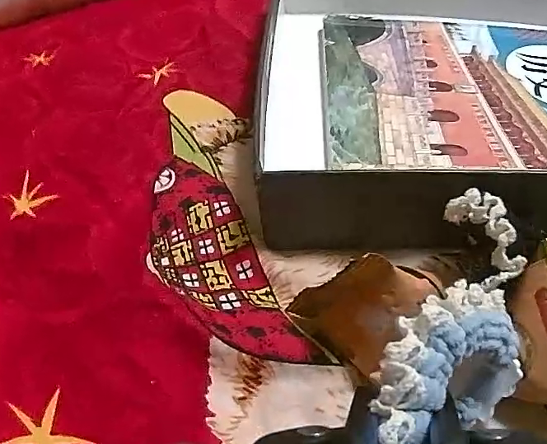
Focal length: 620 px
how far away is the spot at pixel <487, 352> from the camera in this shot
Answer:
0.140 metres
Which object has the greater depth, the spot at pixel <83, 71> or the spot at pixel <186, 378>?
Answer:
The spot at pixel <83, 71>
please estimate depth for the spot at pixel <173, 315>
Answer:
0.220 metres
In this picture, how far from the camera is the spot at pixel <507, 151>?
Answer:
0.282 metres
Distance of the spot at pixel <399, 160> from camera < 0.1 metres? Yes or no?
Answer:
No
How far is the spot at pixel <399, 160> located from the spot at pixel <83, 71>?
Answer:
0.197 metres
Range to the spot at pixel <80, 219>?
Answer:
0.254 metres
